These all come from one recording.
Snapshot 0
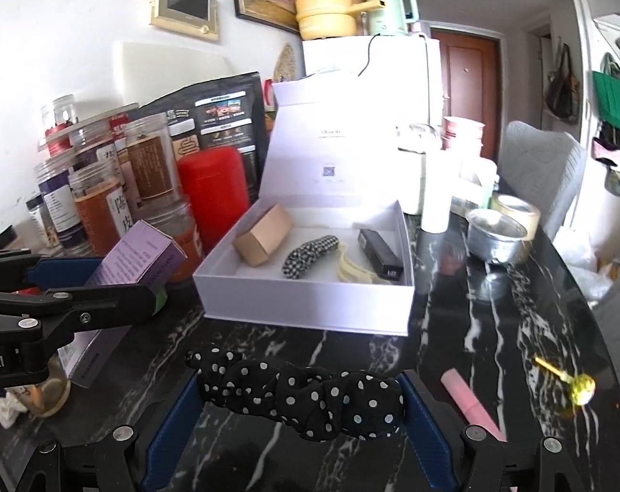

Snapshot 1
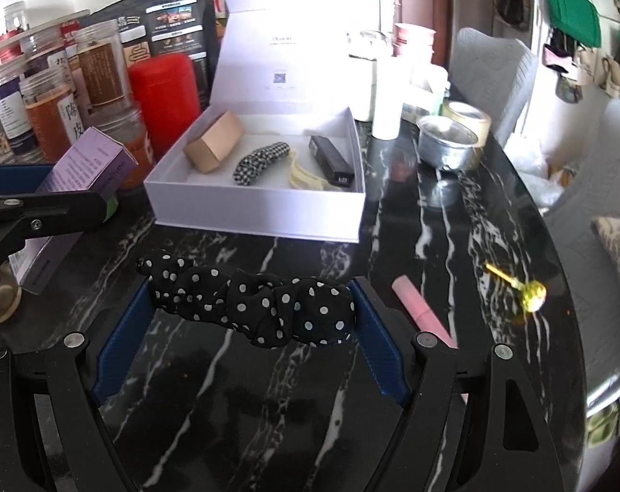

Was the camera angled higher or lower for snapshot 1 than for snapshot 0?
Lower
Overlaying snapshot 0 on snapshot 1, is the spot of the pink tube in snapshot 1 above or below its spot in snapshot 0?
Above
